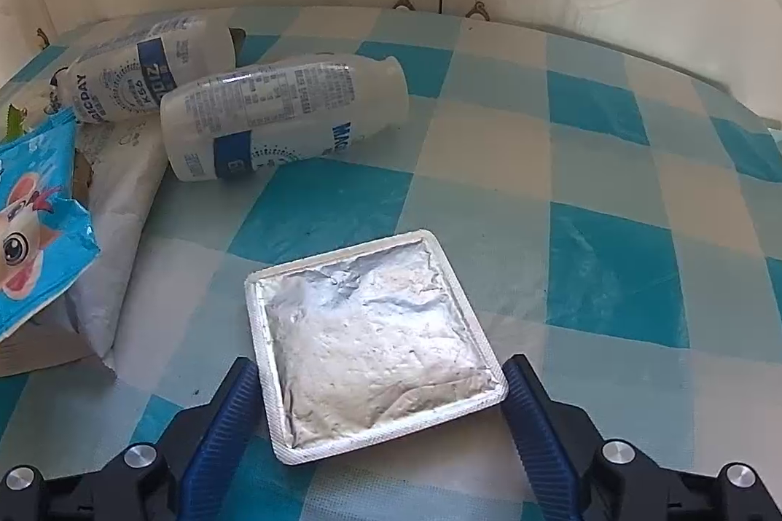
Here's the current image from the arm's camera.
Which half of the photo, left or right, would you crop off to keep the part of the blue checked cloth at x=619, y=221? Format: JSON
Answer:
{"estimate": "left"}
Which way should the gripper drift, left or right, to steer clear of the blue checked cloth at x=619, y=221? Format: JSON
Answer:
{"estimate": "left"}
